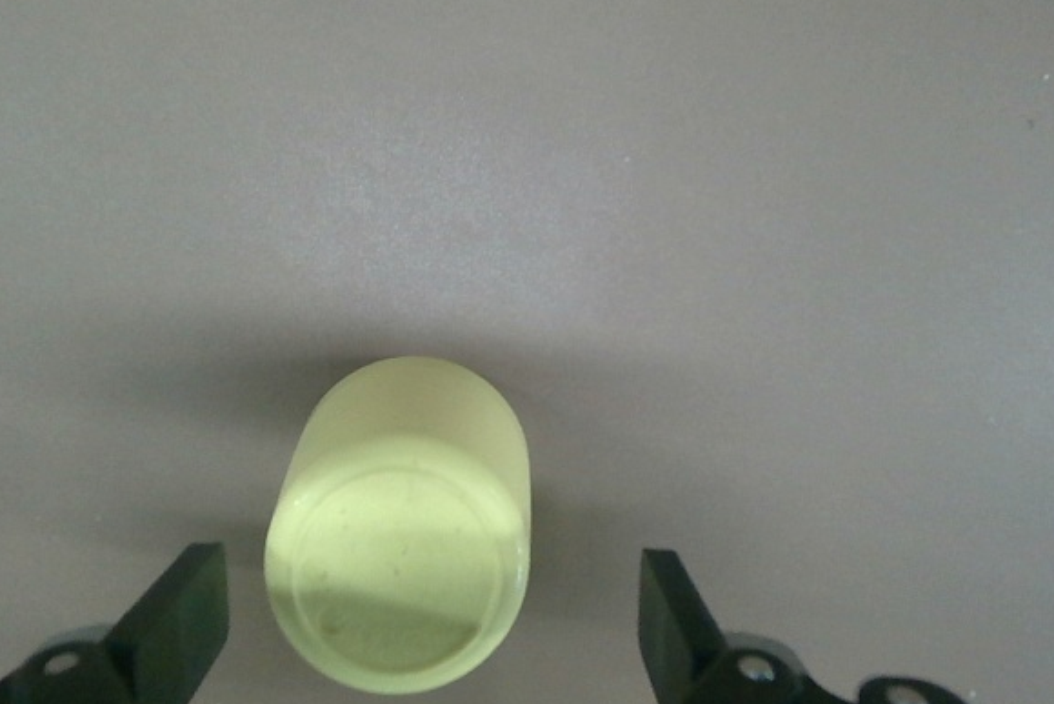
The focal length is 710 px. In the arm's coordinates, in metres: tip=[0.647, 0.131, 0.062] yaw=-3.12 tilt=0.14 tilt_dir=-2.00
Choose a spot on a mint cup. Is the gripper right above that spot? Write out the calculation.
Mint cup: at (398, 535)
Spot straight below the gripper: (439, 566)
Error right in the picture ≈ -0.008 m
Error up in the picture ≈ 0.014 m
Picture right, in the arm's axes = (cos(yaw), sin(yaw)) = (cos(-3.12), sin(-3.12)) = (-1.000, -0.022)
Picture up, in the arm's axes = (-sin(yaw), cos(yaw)) = (0.022, -1.000)
Move = error right × picture right + error up × picture up = -0.008 × (-1.000, -0.022) + 0.014 × (0.022, -1.000) = (0.008, -0.014) m
Target = tip + move = (0.647, 0.131) + (0.008, -0.014) = (0.655, 0.117) m
Distance to move = √(0.008² + (-0.014)²) = 0.016 m
Lined up (within 0.02 m)? 0.016 < 0.02, so yes
